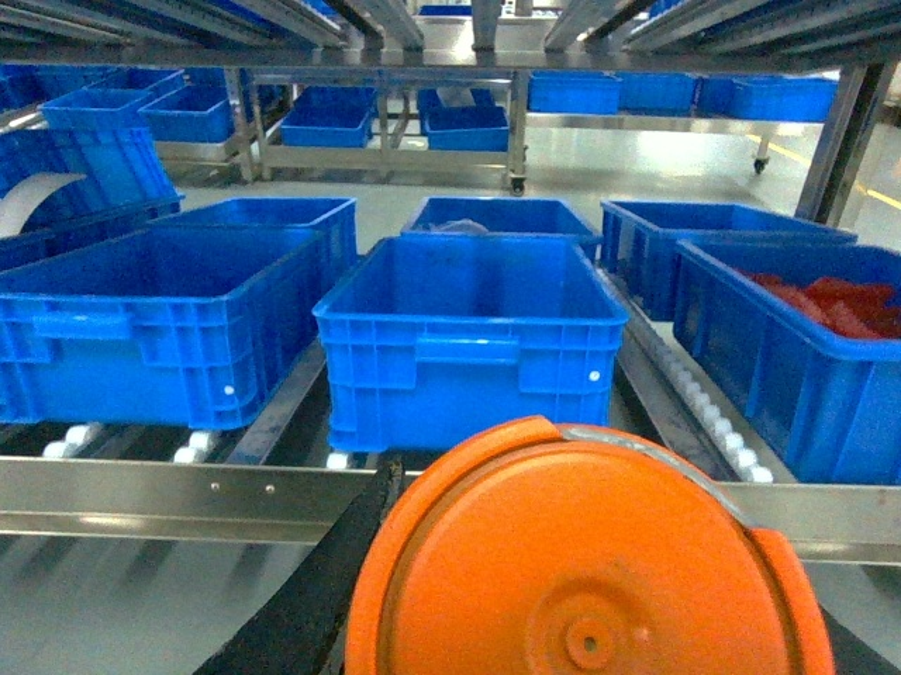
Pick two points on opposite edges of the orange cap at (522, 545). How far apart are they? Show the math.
Real size ≈ 4.9 cm
Opposite edges: (372, 545), (791, 545)
Size in the image = 791 - 372 = 419 px
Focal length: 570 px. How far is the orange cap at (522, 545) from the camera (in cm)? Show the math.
Distance from the camera = focal length × real size / size in the image = 570 × 4.9 / 419 = 6.7 cm
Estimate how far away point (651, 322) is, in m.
1.071
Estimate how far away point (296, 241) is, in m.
1.001
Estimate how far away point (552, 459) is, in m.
0.067
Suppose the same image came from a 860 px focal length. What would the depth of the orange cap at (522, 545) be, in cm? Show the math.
Distance from the camera = focal length × real size / size in the image = 860 × 4.9 / 419 = 10.1 cm
